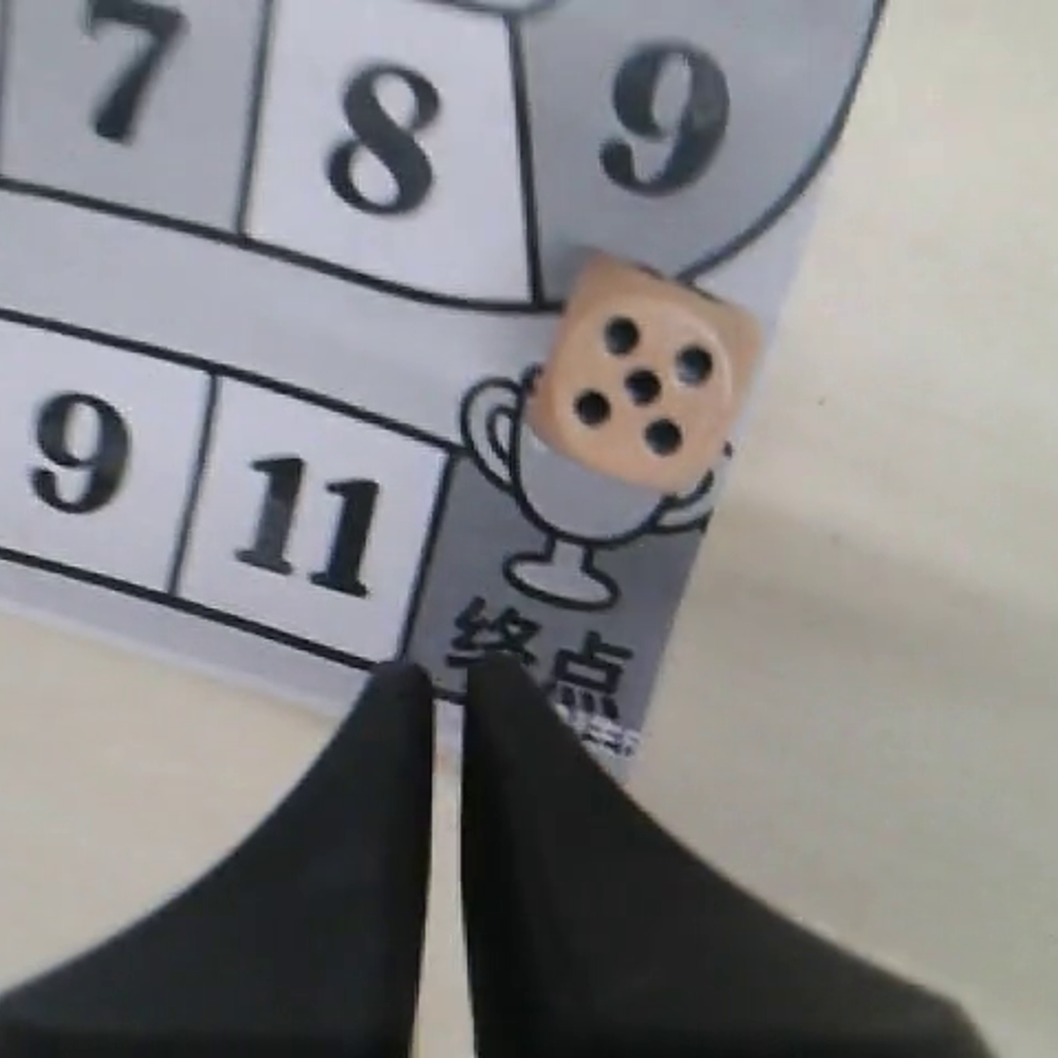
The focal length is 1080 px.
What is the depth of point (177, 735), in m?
0.224
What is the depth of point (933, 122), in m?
0.173
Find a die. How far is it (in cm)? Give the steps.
Position in the image: (646, 373)
Edges: (607, 475), (680, 286)
Size in pixels = √((680 - 607)² + (475 - 286)²) = 203 px
Real size ≈ 3.0 cm
Depth = focal length · real size / size in pixels = 1080 · 3.0 / 203 = 16.0 cm
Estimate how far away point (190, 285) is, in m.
0.199
